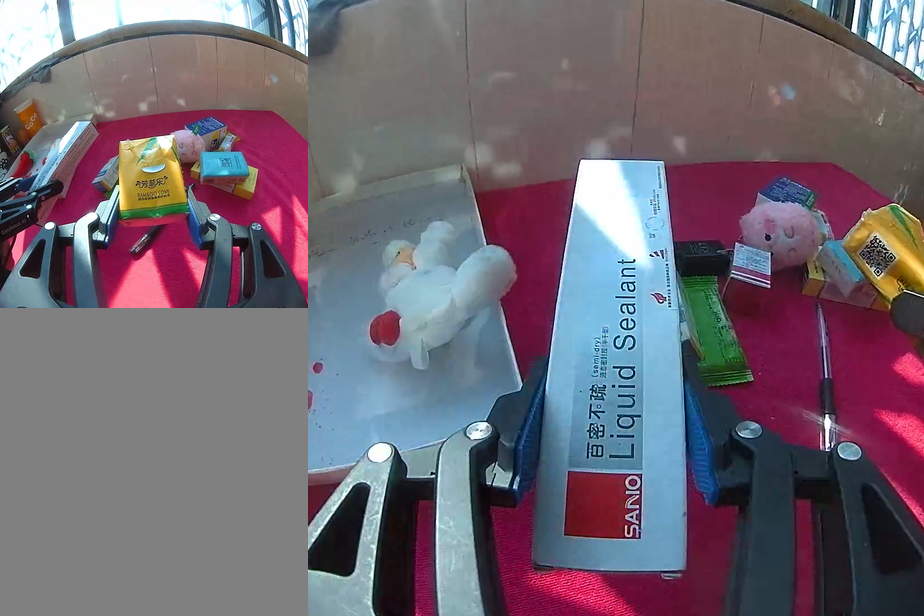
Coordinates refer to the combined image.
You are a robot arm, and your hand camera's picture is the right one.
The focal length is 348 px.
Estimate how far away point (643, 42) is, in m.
0.338
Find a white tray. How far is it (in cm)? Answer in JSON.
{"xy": [335, 433], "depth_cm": 15.0}
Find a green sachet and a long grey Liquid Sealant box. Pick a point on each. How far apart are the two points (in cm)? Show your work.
Green sachet: pixel (711, 326), depth ≈ 23.2 cm
Long grey Liquid Sealant box: pixel (617, 331), depth ≈ 11.1 cm
Difference in the image plane ≈ 6.9 cm
Depth difference = 23.2 − 11.1 = 12.1 cm
Total distance = √(difference in the image plane² + depth difference²) = √(6.9² + 12.1²) = 13.9 cm
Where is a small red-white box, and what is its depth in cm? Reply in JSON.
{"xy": [750, 269], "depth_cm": 24.9}
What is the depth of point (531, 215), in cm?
34.7
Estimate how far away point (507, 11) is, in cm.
26.4
